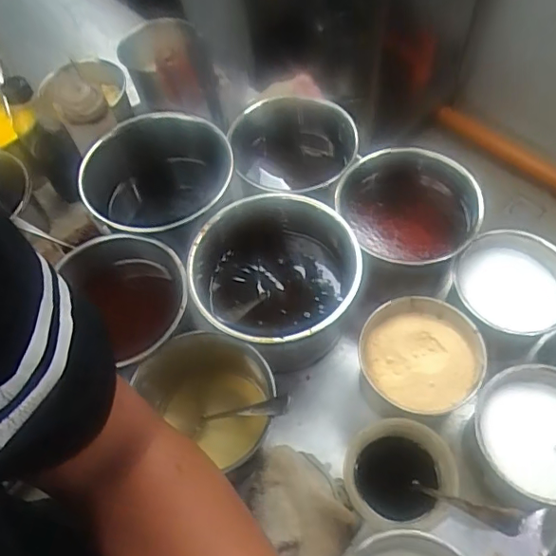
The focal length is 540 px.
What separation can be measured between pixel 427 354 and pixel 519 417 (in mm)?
101

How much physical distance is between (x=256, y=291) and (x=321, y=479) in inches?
8.67

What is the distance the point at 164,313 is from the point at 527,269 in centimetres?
49.3

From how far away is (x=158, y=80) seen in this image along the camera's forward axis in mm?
755

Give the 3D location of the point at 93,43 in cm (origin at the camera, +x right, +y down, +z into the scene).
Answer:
(-31.9, -40.6, 92.8)

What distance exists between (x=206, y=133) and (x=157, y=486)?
1.531 ft

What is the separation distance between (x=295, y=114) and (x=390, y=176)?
0.16m

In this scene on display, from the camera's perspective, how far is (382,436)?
512 mm

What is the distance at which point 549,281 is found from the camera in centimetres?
59.2

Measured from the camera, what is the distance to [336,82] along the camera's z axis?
199.5 centimetres

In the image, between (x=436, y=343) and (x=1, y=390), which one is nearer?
(x=1, y=390)

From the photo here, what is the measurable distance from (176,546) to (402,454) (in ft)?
0.90

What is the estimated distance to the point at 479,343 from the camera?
532mm

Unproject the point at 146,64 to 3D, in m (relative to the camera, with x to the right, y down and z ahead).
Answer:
(-0.190, -0.310, 0.778)

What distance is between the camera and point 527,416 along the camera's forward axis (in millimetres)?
499

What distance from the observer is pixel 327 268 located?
0.65m

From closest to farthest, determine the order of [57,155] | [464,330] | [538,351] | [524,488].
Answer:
[524,488] → [464,330] → [538,351] → [57,155]

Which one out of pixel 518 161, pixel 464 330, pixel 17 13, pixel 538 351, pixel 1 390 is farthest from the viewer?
pixel 518 161

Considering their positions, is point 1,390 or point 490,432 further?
point 490,432

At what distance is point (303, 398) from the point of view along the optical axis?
61.4cm

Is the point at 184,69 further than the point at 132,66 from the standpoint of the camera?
No

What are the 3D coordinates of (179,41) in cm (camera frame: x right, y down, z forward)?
(-14.0, -33.7, 76.3)

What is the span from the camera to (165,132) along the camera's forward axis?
2.261 feet
